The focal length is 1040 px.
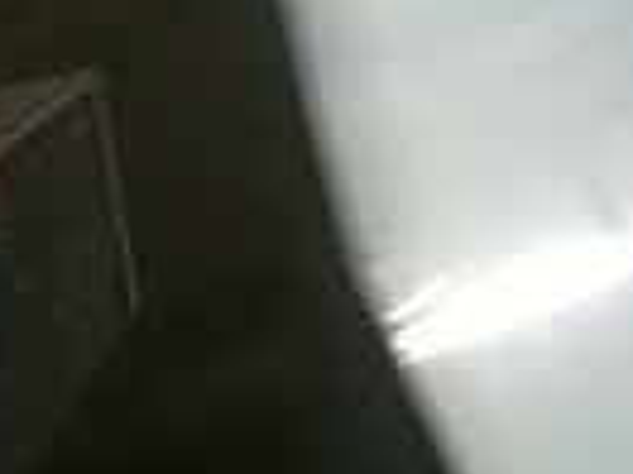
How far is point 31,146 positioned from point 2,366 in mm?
15

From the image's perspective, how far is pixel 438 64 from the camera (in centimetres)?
20.1

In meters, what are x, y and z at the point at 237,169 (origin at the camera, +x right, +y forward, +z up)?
(-0.012, 0.179, 0.011)

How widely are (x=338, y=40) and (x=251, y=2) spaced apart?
2.2 cm

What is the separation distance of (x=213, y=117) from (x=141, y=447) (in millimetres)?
54

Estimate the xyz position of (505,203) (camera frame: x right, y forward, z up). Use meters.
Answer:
(0.035, 0.191, 0.006)

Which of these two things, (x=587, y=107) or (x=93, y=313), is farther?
(x=587, y=107)

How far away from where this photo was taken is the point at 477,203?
19.2 cm

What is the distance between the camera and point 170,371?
17.2cm

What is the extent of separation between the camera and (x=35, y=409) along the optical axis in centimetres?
8.2

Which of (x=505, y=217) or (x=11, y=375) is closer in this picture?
(x=11, y=375)

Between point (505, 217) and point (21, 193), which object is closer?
point (21, 193)

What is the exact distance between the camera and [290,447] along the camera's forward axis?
168 millimetres

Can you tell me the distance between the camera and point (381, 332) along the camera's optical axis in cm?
17.9

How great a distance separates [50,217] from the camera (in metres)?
0.083

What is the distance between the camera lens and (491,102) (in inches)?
7.74

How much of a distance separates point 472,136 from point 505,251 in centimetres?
2.3

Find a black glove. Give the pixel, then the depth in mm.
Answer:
[179,280], 175 mm
